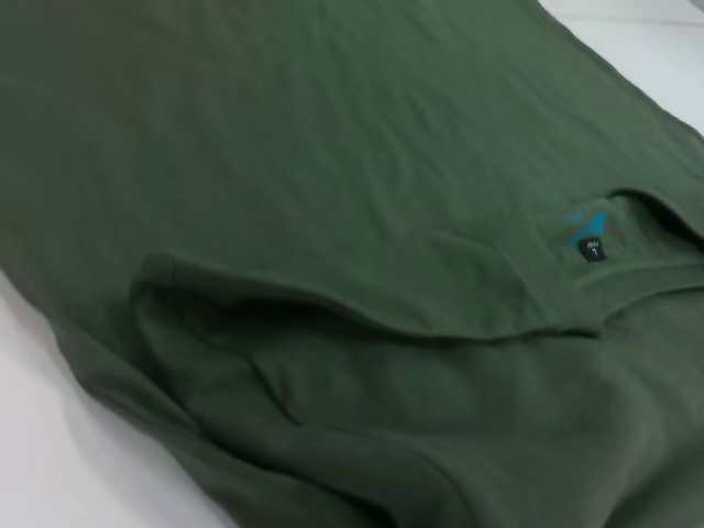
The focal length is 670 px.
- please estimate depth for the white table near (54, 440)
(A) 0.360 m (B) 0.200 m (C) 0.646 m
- (B) 0.200 m
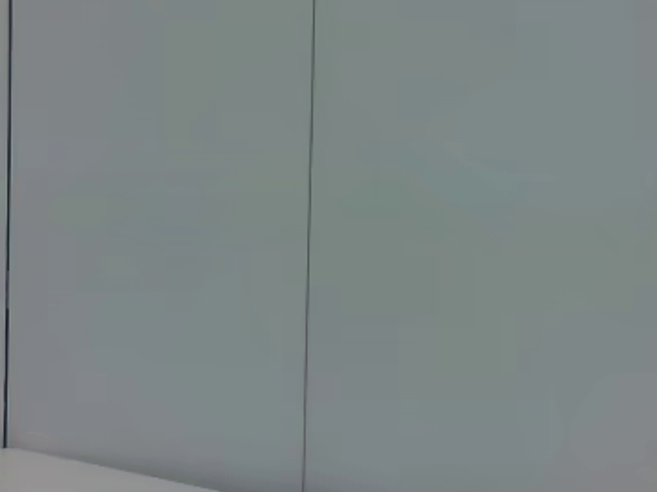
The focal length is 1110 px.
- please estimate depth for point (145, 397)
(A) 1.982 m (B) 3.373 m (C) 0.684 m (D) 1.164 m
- (D) 1.164 m
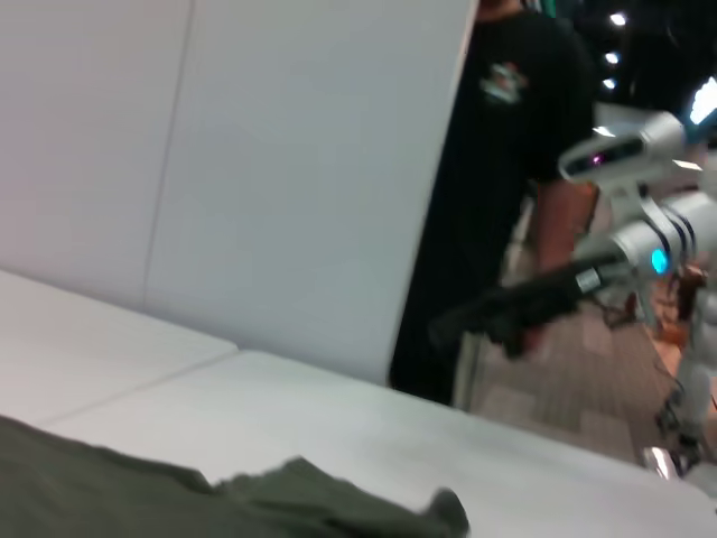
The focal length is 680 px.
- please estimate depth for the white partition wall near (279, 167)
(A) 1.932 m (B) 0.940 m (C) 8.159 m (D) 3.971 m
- (B) 0.940 m
